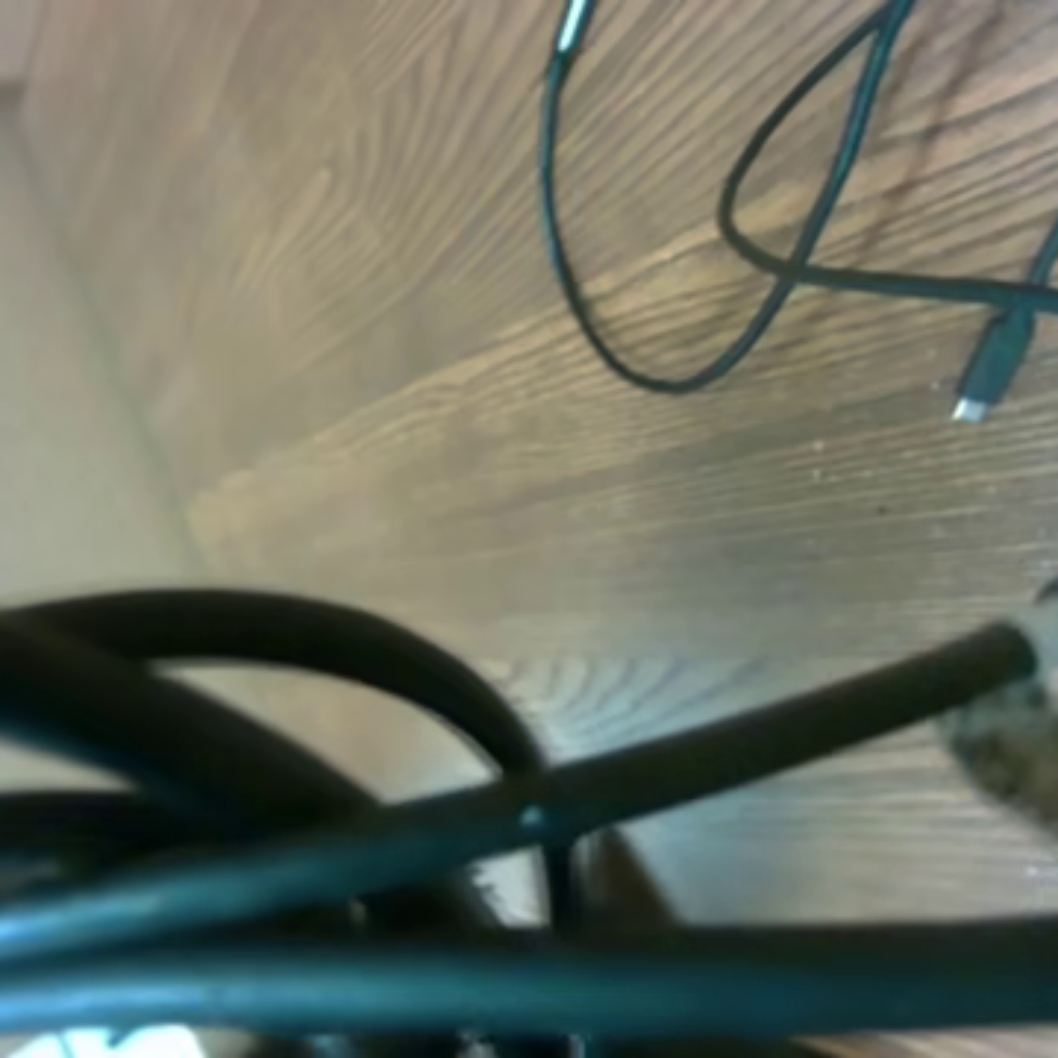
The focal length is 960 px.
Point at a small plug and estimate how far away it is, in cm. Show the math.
Position in the image: (1003, 348)
Endpoints: (964, 422), (1021, 309)
Apparent span = √((1021 - 964)² + (422 - 309)²) = 127 px
Real span ≈ 3.6 cm
Depth = focal length × real span / apparent span = 960 × 3.6 / 127 = 27.2 cm
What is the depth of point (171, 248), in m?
0.689
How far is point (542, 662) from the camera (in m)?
0.510
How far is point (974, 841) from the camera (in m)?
0.338
